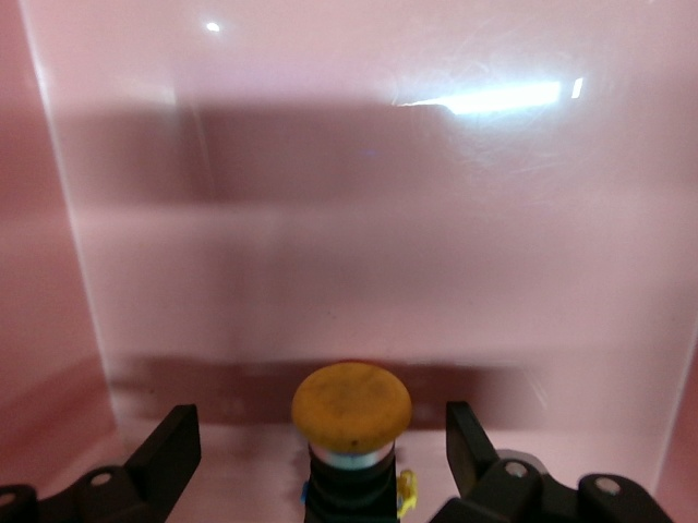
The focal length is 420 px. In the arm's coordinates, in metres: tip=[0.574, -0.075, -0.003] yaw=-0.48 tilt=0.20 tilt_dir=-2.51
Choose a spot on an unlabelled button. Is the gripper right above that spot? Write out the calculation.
Unlabelled button: at (351, 420)
Where the gripper would land: (323, 416)
Offset right in the image ≈ 0.014 m
Offset up in the image ≈ 0.017 m
Image right, in the arm's axes = (cos(yaw), sin(yaw)) = (cos(-0.48), sin(-0.48)) = (0.887, -0.462)
Image up, in the arm's axes = (-sin(yaw), cos(yaw)) = (0.462, 0.887)
Move = offset right × image right + offset up × image up = 0.014 × (0.887, -0.462) + 0.017 × (0.462, 0.887) = (0.020, 0.009) m
New position = tip + move = (0.574, -0.075) + (0.020, 0.009) = (0.594, -0.066) m
Length of the move = √(0.020² + 0.009²) = 0.022 m
Lined up (within 0.02 m)? 0.022 ≥ 0.02, so no
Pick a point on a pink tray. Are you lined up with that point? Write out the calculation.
Pink tray: at (349, 165)
Where the gripper would land: (323, 416)
Offset right in the image ≈ 0.011 m
Offset up in the image ≈ 0.095 m
Image right, in the arm's axes = (cos(yaw), sin(yaw)) = (cos(-0.48), sin(-0.48)) = (0.887, -0.462)
Image up, in the arm's axes = (-sin(yaw), cos(yaw)) = (0.462, 0.887)
Move = offset right × image right + offset up × image up = 0.011 × (0.887, -0.462) + 0.095 × (0.462, 0.887) = (0.054, 0.079) m
New position = tip + move = (0.574, -0.075) + (0.054, 0.079) = (0.628, 0.004) m
Length of the move = √(0.054² + 0.079²) = 0.096 m
Lined up (within 0.02 m)? 0.096 ≥ 0.02, so no
